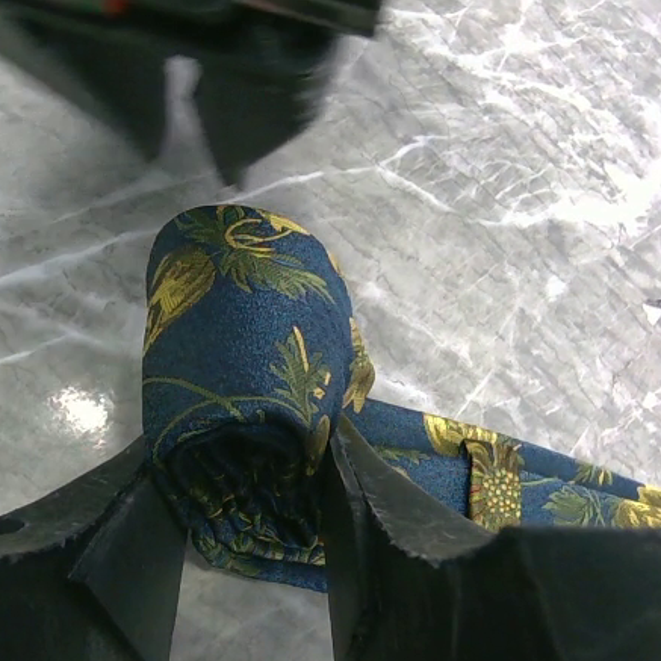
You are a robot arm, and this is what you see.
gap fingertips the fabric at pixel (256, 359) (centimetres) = 5.6
